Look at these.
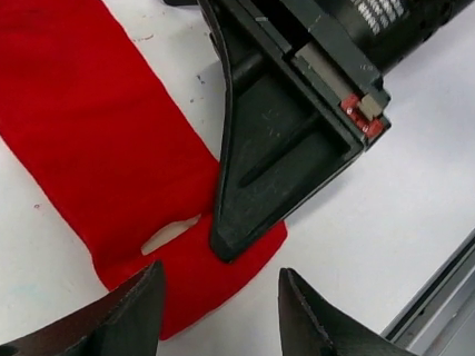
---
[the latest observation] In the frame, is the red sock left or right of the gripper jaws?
Left.
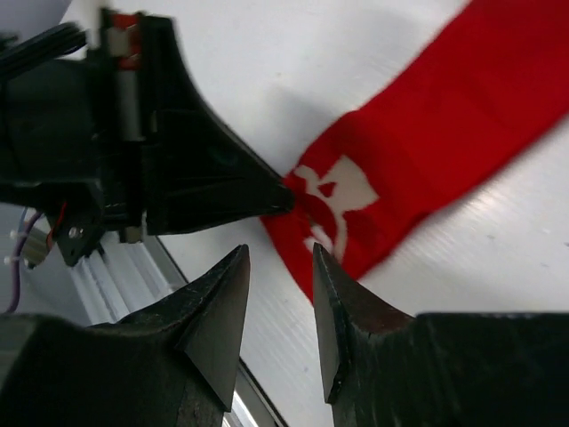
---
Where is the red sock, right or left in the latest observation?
Right.
